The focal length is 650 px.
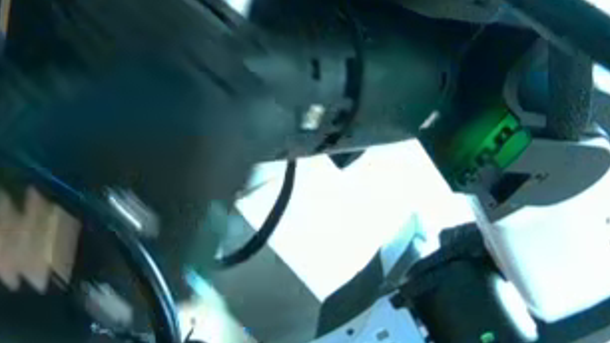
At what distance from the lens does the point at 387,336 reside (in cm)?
46.3

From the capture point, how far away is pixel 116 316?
0.378 feet

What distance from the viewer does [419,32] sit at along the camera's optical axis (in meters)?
0.211

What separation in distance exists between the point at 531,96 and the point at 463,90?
0.068ft

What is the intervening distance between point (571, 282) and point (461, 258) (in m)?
0.075

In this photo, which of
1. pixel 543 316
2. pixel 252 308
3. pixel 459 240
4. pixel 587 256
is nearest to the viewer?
pixel 587 256

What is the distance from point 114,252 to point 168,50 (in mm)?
36

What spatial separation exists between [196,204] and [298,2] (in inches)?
3.66

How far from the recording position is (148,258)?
110 millimetres

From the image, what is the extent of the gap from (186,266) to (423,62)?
4.99 inches

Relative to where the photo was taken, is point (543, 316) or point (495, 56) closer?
point (495, 56)

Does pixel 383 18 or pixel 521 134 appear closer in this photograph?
pixel 383 18

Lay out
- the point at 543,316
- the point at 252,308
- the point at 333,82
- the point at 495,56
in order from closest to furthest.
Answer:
the point at 333,82, the point at 495,56, the point at 543,316, the point at 252,308

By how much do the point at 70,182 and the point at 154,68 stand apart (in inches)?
0.89

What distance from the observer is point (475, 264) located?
0.456m

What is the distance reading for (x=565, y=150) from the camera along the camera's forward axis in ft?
0.781

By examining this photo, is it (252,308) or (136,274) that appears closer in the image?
(136,274)

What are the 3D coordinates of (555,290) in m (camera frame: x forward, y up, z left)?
(0.404, -0.067, -0.139)

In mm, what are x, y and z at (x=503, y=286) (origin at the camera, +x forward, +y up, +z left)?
(441, -72, -121)

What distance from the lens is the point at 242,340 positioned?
306.3 centimetres

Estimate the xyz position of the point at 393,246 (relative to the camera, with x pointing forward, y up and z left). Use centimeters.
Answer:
(259.5, -28.3, -32.3)

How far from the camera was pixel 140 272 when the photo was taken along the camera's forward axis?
11.0 centimetres

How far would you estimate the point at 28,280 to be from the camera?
0.112 meters
